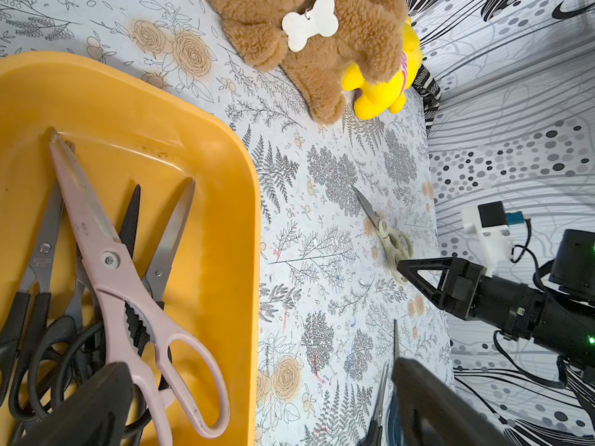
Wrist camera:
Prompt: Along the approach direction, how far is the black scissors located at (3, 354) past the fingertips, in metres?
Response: 0.039 m ahead.

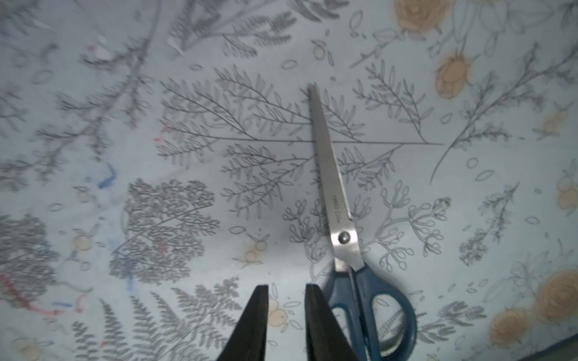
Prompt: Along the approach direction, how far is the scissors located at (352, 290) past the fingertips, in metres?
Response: 0.017 m ahead.

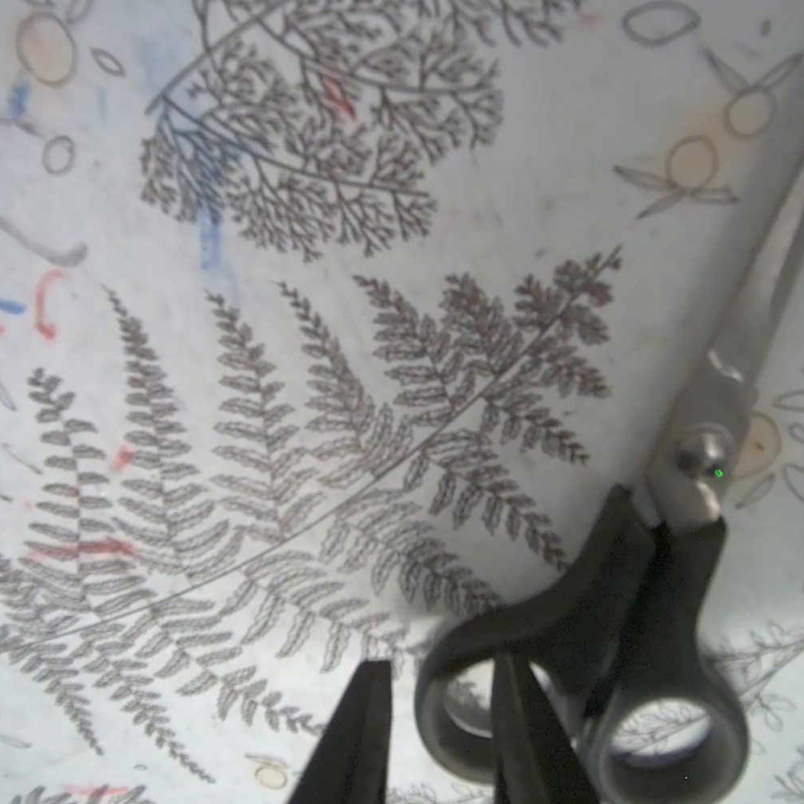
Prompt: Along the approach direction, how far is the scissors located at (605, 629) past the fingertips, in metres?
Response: 0.005 m ahead.

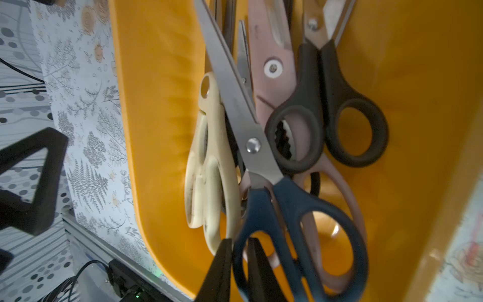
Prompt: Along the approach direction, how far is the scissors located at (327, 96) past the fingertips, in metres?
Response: 0.027 m ahead.

